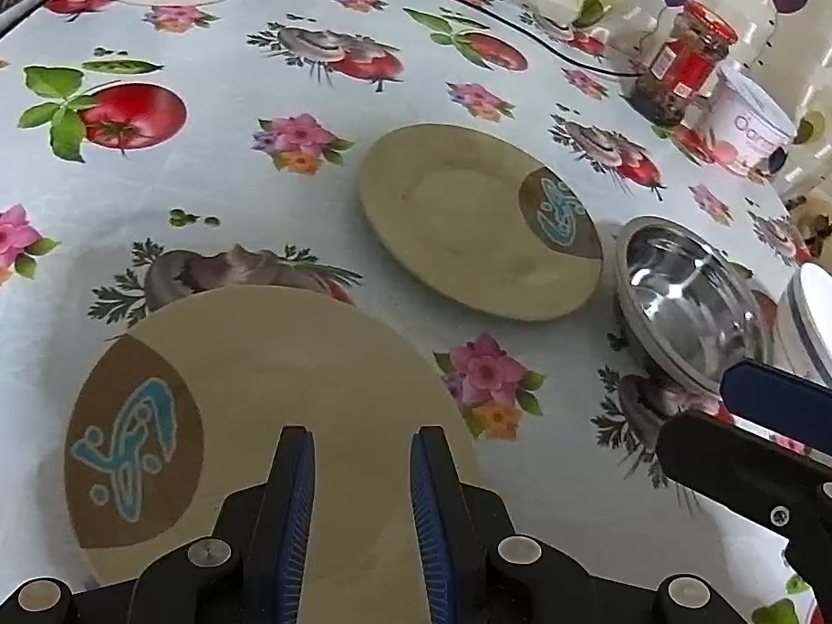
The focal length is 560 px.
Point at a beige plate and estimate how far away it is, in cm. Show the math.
Pixel: (463, 206)
Endpoints: (367, 153), (594, 289)
Size in the image = sqrt((594 - 367)**2 + (289 - 153)**2) = 265 px
Real size ~ 14.7 cm
Depth = focal length * real size / size in the image = 560 * 14.7 / 265 = 31.1 cm
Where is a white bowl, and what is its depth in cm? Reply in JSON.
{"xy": [824, 342], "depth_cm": 24.6}
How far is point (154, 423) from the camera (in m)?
0.19
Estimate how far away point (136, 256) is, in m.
0.25
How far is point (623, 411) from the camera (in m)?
0.27
